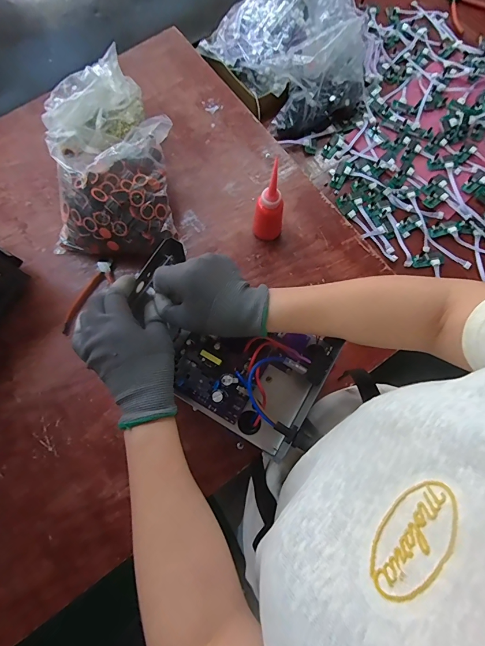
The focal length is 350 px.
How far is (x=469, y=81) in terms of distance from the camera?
778 millimetres

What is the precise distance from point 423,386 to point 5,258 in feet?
1.88

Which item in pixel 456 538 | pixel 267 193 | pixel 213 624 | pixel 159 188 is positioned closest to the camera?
pixel 456 538

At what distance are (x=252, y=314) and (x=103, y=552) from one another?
0.41 m

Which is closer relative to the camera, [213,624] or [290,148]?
[213,624]

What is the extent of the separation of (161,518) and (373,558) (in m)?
0.17

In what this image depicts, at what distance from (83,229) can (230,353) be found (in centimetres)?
32.5

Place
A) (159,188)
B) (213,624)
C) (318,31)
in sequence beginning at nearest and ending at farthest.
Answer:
(213,624) < (159,188) < (318,31)

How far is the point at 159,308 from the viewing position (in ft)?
1.20

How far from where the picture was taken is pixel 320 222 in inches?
24.16

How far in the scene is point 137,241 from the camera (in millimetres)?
555

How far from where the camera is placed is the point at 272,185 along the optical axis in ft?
1.64

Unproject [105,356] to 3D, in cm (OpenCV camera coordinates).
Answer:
(-12.8, 3.2, 32.8)

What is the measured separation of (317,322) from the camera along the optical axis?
1.151 ft

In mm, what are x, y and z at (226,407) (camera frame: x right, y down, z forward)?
(-18, 95, 396)

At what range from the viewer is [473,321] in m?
0.29

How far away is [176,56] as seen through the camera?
0.71m

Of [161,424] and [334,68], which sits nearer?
[161,424]

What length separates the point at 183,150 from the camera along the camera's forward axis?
2.139ft

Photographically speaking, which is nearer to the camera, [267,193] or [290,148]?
[267,193]

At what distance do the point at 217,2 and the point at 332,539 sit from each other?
3.679ft

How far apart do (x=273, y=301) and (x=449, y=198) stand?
56.8 centimetres

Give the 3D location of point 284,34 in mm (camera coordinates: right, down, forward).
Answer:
(85, -585, 711)
